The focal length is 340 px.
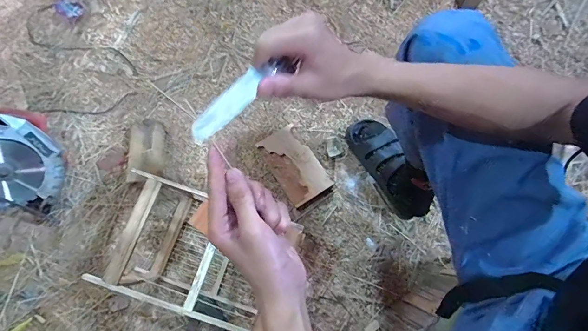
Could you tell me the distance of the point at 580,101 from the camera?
0.332 metres

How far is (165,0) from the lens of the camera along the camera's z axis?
1.029 m

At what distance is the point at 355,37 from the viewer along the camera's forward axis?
95.4 centimetres

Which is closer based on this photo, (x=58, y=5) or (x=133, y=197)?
(x=133, y=197)

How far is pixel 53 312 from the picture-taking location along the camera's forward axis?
32.28 inches

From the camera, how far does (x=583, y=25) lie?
0.958 metres

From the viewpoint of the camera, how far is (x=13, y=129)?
0.746 meters

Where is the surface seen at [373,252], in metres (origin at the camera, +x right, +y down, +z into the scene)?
(0.191, 0.209, 0.815)

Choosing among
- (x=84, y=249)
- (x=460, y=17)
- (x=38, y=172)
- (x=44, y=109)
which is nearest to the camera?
(x=460, y=17)

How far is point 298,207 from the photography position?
84.9 cm

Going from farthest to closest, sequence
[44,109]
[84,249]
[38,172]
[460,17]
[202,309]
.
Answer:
[44,109]
[84,249]
[38,172]
[202,309]
[460,17]

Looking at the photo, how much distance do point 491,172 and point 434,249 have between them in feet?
1.427

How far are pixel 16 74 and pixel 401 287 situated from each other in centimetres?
118.8

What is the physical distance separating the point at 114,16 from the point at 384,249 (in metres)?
1.017

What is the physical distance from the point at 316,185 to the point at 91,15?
2.763ft

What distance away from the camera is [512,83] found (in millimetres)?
351

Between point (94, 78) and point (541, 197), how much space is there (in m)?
1.083

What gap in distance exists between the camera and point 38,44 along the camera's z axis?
100.1 cm

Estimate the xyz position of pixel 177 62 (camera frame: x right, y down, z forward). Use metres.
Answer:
(-0.335, -0.296, 0.976)

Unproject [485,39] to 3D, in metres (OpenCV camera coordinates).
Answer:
(0.230, -0.151, 0.408)

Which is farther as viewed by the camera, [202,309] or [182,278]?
[182,278]

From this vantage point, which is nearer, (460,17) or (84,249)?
(460,17)

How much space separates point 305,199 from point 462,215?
428mm
